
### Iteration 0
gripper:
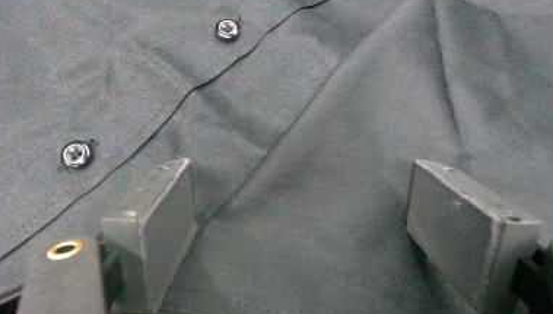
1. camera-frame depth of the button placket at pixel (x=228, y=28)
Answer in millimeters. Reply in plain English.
132mm from the camera.

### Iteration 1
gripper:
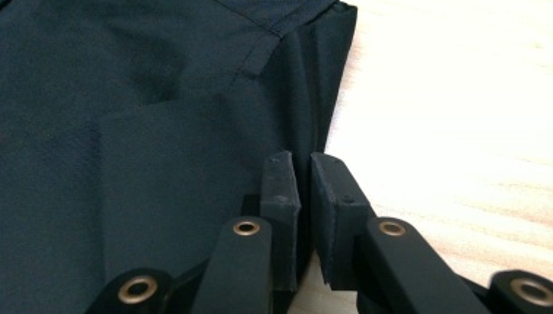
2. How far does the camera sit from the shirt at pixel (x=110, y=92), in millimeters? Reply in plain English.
The shirt at pixel (x=110, y=92) sits about 136mm away.
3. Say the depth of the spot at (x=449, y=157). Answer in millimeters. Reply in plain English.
The spot at (x=449, y=157) sits about 120mm away.
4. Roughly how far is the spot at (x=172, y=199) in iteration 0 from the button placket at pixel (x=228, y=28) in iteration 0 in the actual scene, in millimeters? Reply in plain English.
~87mm
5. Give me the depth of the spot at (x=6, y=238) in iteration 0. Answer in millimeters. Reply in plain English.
Somewhere near 99mm.
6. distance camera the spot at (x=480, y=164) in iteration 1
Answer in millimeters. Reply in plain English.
Looks like 119mm.
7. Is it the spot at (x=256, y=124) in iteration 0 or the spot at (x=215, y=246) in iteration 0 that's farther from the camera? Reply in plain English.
The spot at (x=256, y=124) in iteration 0, by depth.
